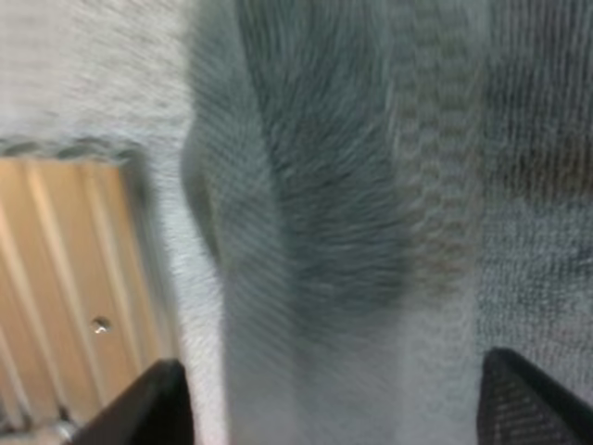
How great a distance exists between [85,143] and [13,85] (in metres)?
0.025

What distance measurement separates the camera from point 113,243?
18.0 centimetres

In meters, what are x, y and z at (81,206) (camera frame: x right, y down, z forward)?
(-0.070, -0.008, 0.175)

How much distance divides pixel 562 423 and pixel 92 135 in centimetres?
14.0

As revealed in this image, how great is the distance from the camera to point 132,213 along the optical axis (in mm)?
173

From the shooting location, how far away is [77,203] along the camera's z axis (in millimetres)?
175

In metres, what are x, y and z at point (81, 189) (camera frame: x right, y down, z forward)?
(-0.069, -0.013, 0.172)

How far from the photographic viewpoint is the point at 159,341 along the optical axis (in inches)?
7.86

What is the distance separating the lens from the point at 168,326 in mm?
196

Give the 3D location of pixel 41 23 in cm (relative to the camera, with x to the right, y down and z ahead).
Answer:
(-7.0, -5.5, 14.9)

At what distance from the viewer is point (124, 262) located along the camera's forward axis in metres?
0.184

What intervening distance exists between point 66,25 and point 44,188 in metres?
0.052

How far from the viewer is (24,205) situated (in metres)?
0.180

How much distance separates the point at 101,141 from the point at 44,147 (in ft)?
0.064

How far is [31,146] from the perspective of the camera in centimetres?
16.9

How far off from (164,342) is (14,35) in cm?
10.7

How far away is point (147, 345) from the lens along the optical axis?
20.1 cm
